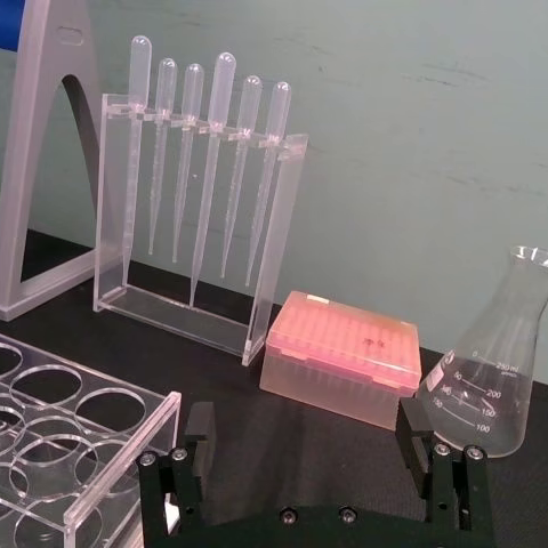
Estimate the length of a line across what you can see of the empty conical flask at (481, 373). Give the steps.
True span ≈ 15.1 cm
Endpoints: (461, 449), (515, 247)
Apparent span = sqrt((515 - 461)^2 + (449 - 247)^2) = 209 px
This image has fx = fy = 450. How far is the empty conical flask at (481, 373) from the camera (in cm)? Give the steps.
Distance from the camera = focal length * true span / apparent span = 450 * 15.1 / 209 = 32.5 cm
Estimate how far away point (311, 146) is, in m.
0.718
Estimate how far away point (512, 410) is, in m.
0.320
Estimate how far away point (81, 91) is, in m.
0.380
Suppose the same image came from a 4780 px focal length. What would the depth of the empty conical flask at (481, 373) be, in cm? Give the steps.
Distance from the camera = focal length * true span / apparent span = 4780 * 15.1 / 209 = 345.3 cm
